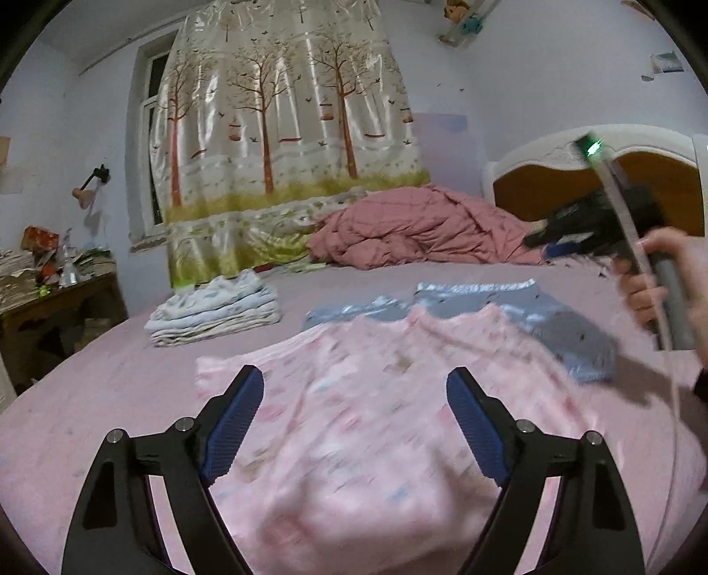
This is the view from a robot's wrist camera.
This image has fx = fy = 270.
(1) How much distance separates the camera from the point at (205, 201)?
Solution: 42.8 inches
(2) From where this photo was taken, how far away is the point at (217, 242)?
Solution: 45.3 inches
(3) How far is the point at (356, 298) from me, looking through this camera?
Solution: 26.5 inches
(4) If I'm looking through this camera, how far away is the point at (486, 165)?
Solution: 54.7 inches
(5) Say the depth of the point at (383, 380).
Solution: 11.1 inches
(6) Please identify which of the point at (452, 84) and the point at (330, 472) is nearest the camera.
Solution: The point at (330, 472)
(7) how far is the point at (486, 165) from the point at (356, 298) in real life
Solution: 53.2 inches
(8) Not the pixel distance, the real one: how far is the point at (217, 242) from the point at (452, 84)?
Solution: 66.8 inches
